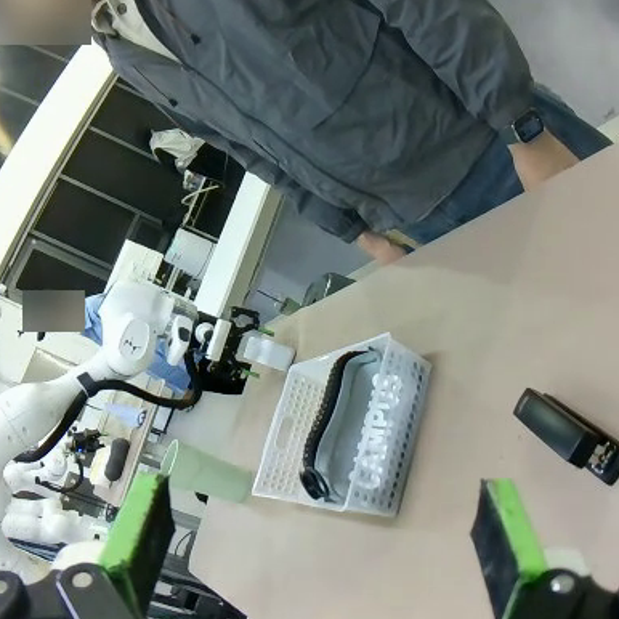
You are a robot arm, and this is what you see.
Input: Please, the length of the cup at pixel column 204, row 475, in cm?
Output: The longest measurement of the cup at pixel column 204, row 475 is around 17.1 cm.
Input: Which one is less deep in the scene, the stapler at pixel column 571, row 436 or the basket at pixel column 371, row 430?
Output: In this photo, of the stapler at pixel column 571, row 436 and the basket at pixel column 371, row 430, the one closer to the camera is the stapler.
